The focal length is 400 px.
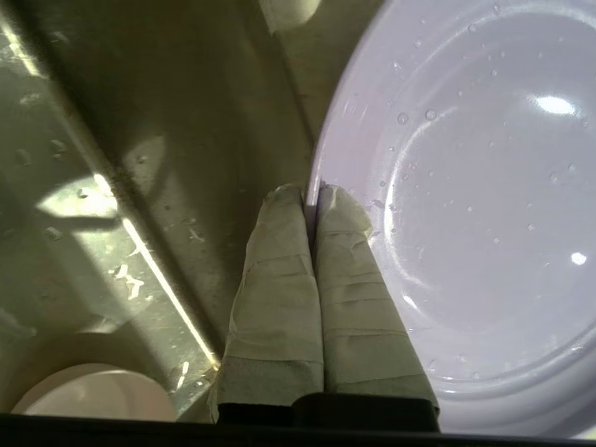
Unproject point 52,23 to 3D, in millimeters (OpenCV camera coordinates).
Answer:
(-149, -121, 228)

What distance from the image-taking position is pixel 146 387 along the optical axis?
29.9 cm

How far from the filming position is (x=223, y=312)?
33.8 centimetres

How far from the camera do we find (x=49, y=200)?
0.835 feet

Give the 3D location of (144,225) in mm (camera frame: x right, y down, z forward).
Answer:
(-116, 2, 291)

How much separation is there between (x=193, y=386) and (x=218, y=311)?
0.229 ft

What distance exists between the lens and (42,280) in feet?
0.849

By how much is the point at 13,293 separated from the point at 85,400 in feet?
0.312

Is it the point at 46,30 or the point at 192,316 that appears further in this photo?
the point at 192,316

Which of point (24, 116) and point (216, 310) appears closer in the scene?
point (24, 116)

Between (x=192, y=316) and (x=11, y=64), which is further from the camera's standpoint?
(x=192, y=316)

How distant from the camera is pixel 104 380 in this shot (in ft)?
0.938

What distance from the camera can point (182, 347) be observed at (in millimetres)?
326

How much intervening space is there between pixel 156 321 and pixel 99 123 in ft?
0.512

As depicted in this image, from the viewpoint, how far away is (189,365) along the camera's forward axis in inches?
13.10

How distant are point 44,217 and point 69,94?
0.084m

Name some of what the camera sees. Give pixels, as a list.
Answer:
- wet lavender plate [495, 205]

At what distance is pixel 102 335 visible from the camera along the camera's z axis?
0.940 feet
